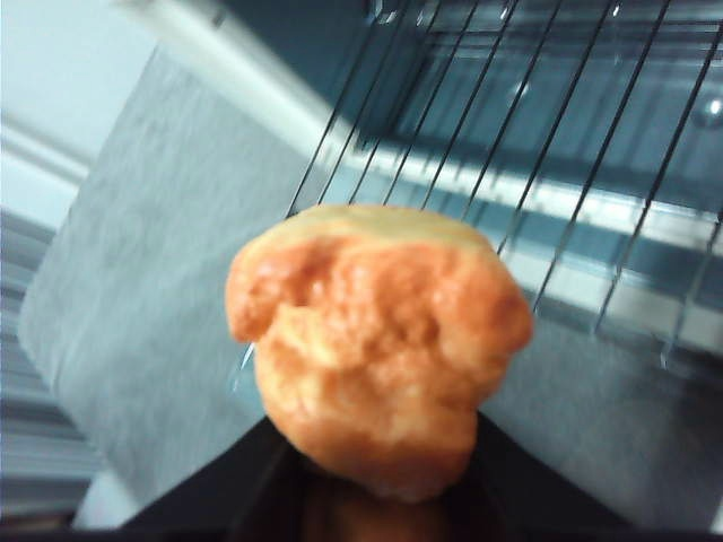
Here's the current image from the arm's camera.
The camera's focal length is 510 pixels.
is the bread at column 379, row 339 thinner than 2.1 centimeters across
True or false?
False

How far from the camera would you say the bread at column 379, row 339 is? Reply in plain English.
I'd say 7.2 centimeters.

